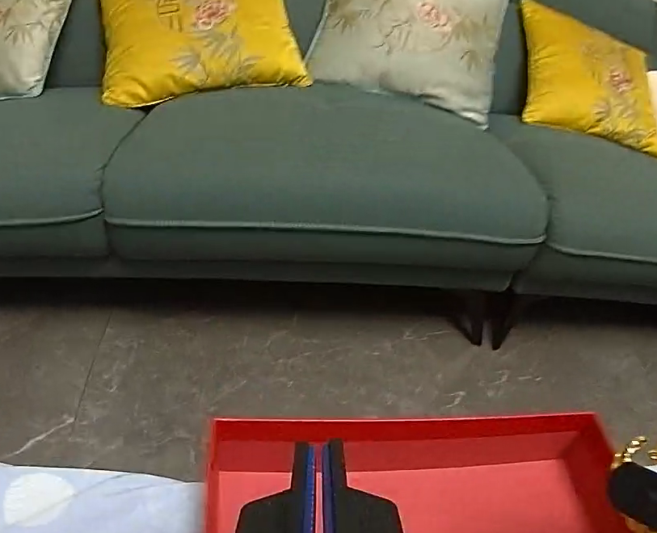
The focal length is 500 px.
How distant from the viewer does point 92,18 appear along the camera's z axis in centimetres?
97.2

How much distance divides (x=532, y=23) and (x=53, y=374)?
1.344 meters

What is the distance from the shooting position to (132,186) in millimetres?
682

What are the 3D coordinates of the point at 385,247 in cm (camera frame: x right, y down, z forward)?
(8.5, -2.9, 74.6)

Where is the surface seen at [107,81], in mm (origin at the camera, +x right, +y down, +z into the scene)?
(-439, -386, 898)

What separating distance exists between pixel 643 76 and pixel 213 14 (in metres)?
1.087

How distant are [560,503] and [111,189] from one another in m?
0.674

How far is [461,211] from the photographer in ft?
2.446

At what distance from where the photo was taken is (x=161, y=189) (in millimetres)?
684

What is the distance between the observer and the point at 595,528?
251mm

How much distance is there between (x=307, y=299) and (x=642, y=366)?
812mm

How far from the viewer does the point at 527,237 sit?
0.776m

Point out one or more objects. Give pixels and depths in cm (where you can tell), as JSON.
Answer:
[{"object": "red open tray", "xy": [402, 426], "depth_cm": 26.3}, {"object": "teal sofa", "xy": [322, 180], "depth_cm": 71.8}, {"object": "bracelet", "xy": [654, 456]}]

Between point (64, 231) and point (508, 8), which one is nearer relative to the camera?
point (64, 231)

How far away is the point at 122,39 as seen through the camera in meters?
0.903

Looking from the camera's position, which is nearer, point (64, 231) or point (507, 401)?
point (64, 231)

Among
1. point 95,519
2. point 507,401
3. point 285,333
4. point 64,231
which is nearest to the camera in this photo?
point 95,519

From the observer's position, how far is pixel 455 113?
102.8cm
